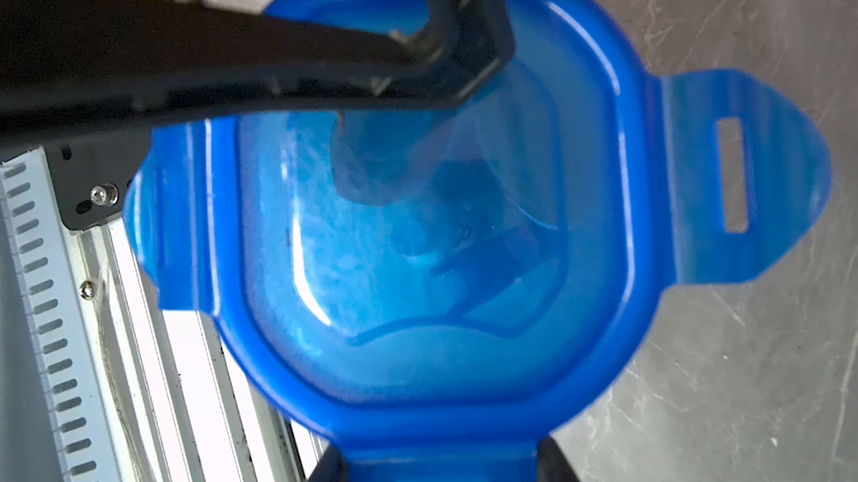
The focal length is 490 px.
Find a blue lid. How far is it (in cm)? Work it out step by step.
Location: (430, 266)
Edges: (258, 385), (630, 46)
Span in the image = sqrt((630 - 258)^2 + (385 - 46)^2) = 503 px
Real span: about 8.2 cm
Distance = focal length * real span / span in the image = 490 * 8.2 / 503 = 8.0 cm
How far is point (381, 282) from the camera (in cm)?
8.2
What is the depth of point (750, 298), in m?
0.208
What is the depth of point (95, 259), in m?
0.274
